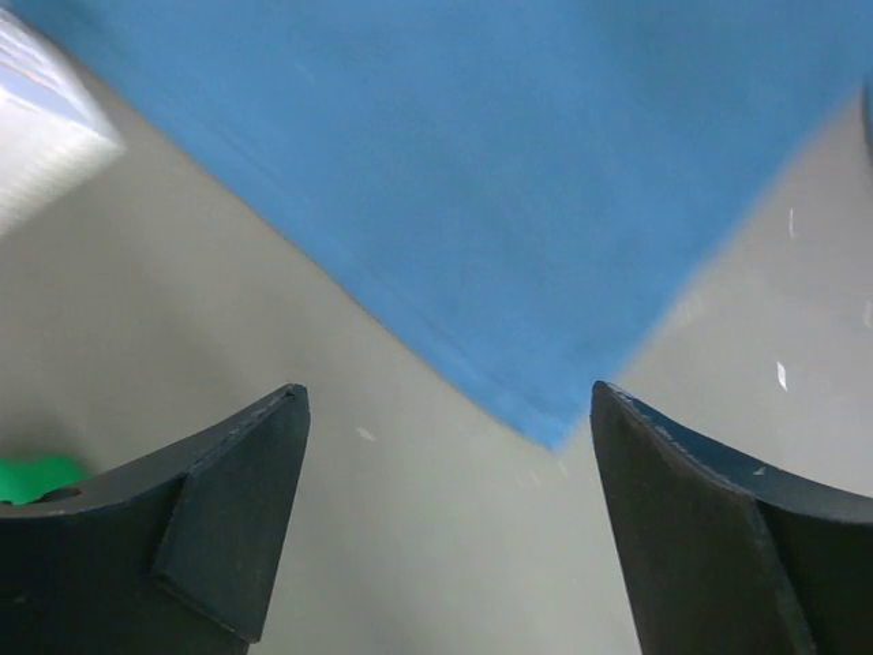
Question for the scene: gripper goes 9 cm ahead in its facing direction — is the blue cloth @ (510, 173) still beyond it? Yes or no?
Yes.
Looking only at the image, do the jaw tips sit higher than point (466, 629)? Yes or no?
Yes.
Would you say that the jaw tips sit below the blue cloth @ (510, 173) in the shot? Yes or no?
Yes.
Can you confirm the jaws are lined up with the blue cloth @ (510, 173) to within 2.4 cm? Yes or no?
No.
